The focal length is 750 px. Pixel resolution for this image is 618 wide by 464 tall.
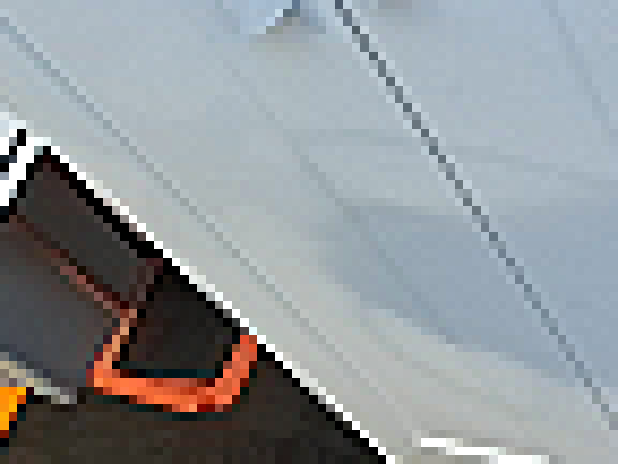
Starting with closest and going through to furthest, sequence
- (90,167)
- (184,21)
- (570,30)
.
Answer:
(570,30)
(184,21)
(90,167)

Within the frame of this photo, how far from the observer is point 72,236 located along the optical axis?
1.641 metres

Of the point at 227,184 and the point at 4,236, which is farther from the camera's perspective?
the point at 4,236

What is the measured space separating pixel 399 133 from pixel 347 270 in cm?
22.0

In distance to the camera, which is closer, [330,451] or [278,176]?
[278,176]

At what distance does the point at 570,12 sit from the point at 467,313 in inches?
13.86

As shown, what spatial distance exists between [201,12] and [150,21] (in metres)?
0.047

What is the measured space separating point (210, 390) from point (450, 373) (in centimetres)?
77.1

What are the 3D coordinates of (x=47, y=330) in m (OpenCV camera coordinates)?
(-0.590, 0.221, 1.619)

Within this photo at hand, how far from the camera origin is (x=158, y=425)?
1540mm

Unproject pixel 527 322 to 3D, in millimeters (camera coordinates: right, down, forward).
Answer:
(188, 80, 683)

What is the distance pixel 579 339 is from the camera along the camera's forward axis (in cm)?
67.6

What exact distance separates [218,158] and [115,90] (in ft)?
0.336

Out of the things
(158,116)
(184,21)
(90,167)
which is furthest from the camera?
(90,167)

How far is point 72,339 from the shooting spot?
167.8 cm

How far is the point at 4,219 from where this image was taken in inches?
59.36

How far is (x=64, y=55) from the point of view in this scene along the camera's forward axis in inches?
23.13

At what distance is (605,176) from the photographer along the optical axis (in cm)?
49.5

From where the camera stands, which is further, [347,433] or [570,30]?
[347,433]

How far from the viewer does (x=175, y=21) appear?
0.512m

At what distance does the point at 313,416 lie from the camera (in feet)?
4.472

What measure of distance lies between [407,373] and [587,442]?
0.203 meters

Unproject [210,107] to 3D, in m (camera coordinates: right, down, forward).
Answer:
(-0.077, -0.096, 0.582)
